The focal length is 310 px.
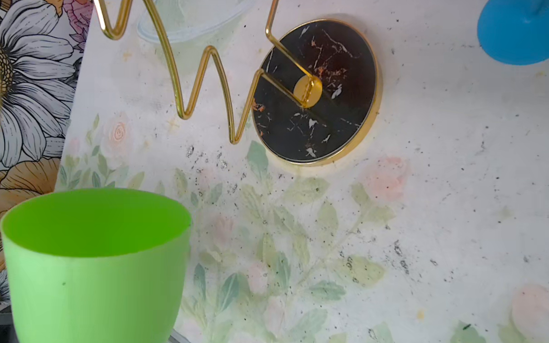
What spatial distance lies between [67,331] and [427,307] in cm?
28.8

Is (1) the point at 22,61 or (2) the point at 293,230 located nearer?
(2) the point at 293,230

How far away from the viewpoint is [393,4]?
337 mm

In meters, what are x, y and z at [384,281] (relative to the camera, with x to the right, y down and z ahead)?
(0.112, 0.106, 0.306)

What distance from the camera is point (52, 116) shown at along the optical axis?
2.208 feet

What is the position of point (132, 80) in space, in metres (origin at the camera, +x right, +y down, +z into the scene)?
(-0.254, -0.149, 0.553)

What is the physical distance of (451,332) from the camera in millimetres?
272

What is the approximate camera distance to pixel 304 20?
39.0 cm

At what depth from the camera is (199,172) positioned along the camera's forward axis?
0.449m

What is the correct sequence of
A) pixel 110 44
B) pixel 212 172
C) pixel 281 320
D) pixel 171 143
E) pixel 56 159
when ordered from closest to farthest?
1. pixel 281 320
2. pixel 212 172
3. pixel 171 143
4. pixel 110 44
5. pixel 56 159

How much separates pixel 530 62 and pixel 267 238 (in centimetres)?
30.5

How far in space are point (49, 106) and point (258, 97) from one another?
0.543m

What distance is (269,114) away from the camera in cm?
37.5

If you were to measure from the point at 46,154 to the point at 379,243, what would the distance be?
2.364 feet

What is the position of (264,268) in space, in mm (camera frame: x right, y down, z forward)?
(-13, 116, 376)

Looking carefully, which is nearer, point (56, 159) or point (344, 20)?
point (344, 20)

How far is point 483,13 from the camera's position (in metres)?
0.293

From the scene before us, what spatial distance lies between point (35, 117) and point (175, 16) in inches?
15.24

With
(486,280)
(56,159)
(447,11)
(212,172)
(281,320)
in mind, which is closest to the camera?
(486,280)

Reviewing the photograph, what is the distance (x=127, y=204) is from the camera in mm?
189

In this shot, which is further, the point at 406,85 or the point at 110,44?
the point at 110,44

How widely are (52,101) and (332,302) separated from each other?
0.696 metres

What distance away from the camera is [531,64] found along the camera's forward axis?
0.270 meters
